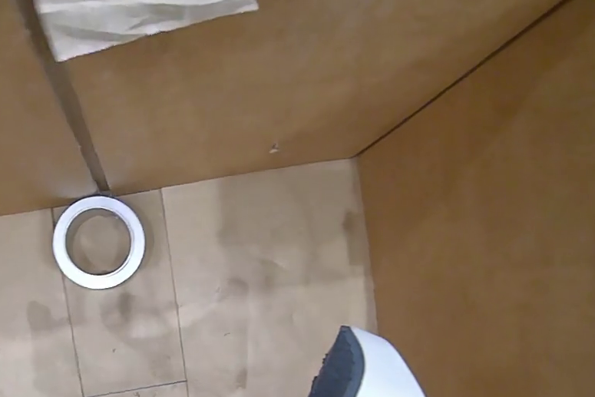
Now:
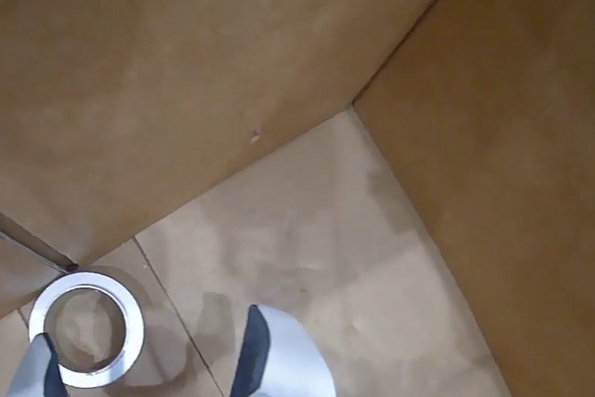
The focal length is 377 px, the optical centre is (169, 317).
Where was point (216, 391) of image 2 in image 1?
[176, 329]
